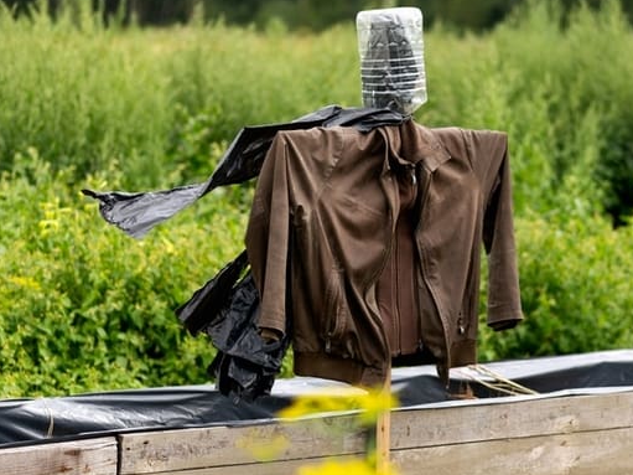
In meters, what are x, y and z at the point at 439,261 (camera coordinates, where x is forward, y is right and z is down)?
(7.85, 0.35, 0.07)

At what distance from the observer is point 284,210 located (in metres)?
7.36

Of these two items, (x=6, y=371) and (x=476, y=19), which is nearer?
(x=6, y=371)

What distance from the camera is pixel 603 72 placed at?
19168 mm

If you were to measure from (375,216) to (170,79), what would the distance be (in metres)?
7.93

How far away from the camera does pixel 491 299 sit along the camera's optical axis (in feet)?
27.0

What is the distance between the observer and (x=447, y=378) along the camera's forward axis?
26.0 ft

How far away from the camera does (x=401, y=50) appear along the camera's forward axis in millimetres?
7920

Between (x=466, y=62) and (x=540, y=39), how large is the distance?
147cm

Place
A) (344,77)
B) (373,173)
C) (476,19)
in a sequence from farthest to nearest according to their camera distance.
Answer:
(476,19) > (344,77) > (373,173)

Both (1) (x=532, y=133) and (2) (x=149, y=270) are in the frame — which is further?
(1) (x=532, y=133)

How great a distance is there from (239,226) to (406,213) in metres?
4.16

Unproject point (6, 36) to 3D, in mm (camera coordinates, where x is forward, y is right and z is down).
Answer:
(15019, -1704, -1105)

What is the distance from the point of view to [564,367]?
9989mm

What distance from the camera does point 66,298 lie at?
9978mm

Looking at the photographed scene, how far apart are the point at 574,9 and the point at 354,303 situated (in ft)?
45.5

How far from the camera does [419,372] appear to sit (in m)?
9.41

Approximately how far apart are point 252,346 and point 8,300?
7.29ft

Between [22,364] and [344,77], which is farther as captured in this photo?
[344,77]

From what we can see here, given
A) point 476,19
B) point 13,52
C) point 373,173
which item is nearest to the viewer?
point 373,173

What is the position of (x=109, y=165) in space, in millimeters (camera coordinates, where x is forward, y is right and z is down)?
(13568, -1029, -357)

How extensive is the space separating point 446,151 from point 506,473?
1.15 meters

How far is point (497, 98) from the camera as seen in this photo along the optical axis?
15.6 m
